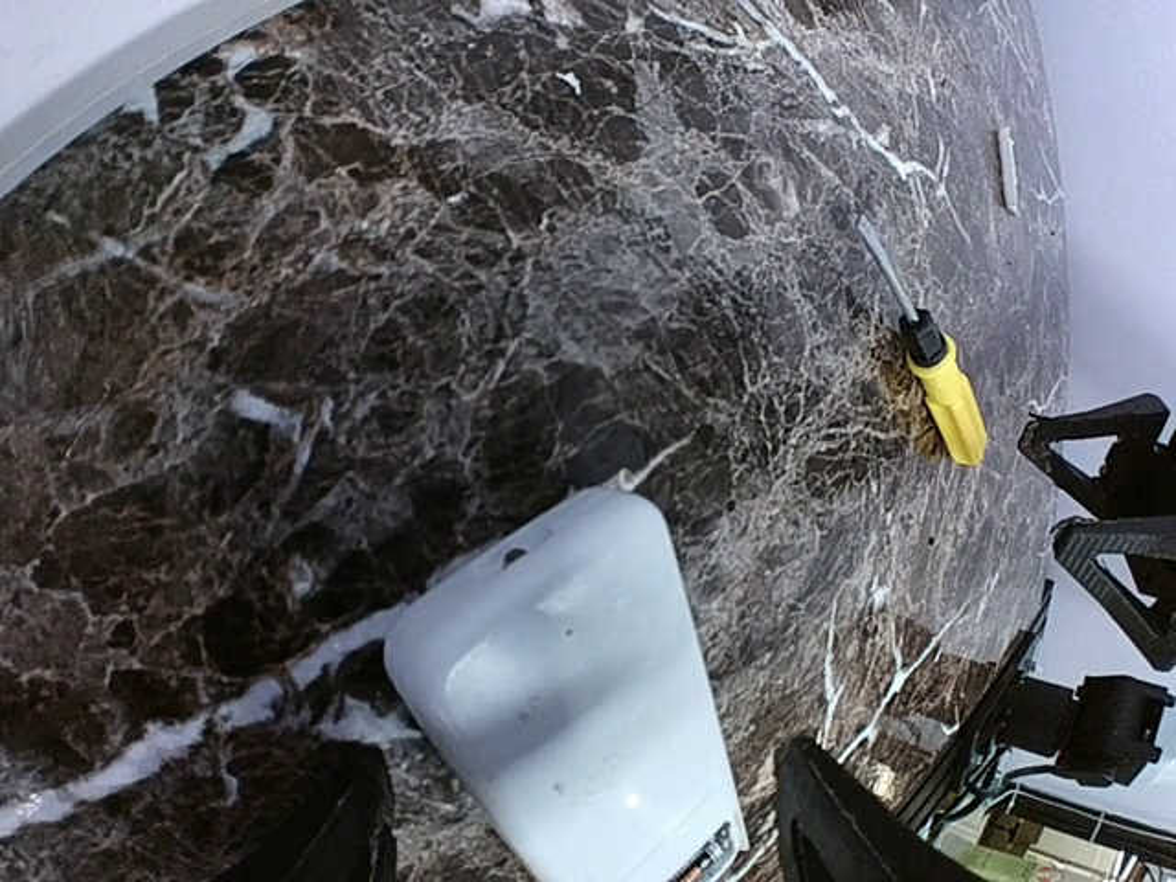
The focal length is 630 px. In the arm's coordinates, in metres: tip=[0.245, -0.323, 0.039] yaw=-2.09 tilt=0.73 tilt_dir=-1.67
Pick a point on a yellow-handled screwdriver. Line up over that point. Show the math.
Yellow-handled screwdriver: pixel (932, 362)
Going straight down, the gripper lands at: (559, 757)
Offset right in the image: about 0.162 m
Offset up in the image: about 0.065 m
Image right, in the arm's axes = (cos(yaw), sin(yaw)) = (cos(-2.09), sin(-2.09)) = (-0.496, -0.868)
Image up, in the arm's axes = (-sin(yaw), cos(yaw)) = (0.868, -0.496)
Move = offset right * image right + offset up * image up = 0.162 * (-0.496, -0.868) + 0.065 * (0.868, -0.496) = (-0.024, -0.173) m
Goal = tip + move = (0.245, -0.323) + (-0.024, -0.173) = (0.221, -0.496) m
Length of the move = sqrt((-0.024)^2 + (-0.173)^2) = 0.175 m
Lined up to begin with (within 0.02 m)? 0.175 >= 0.02, so no
